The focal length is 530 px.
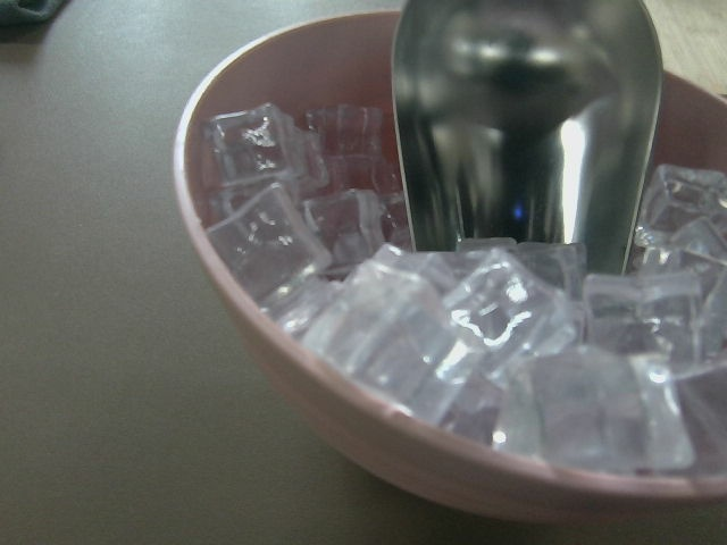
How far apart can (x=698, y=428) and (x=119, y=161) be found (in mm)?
295

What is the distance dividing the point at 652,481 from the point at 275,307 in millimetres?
106

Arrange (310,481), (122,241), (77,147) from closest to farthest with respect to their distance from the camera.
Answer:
(310,481), (122,241), (77,147)

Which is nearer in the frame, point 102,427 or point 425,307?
point 425,307

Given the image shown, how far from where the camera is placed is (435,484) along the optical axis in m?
0.108

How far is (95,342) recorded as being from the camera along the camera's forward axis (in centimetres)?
23.1

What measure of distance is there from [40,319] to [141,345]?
50 millimetres

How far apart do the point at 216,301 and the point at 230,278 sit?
0.480ft

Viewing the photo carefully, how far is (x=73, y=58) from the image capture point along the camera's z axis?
0.356 metres

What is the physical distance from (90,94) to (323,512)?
292mm

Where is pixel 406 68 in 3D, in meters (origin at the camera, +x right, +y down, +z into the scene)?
(0.014, -0.069, 0.176)

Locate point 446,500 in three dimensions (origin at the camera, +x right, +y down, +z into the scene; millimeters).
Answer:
(18, 49, 116)

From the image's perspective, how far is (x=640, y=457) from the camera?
0.108 meters

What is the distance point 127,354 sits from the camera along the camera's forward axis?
8.97 inches

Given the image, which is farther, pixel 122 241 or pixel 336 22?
pixel 122 241

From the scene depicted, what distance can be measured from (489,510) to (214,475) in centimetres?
12.1

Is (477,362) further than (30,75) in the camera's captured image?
No

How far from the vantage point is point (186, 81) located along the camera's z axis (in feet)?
1.123

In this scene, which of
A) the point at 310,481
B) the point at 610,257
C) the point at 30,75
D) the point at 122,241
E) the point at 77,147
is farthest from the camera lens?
the point at 30,75

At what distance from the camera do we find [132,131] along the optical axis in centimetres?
31.3

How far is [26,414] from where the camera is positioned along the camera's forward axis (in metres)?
0.211

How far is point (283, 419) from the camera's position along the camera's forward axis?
0.212 metres

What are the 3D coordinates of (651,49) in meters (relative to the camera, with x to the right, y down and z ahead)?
(0.089, -0.070, 0.163)
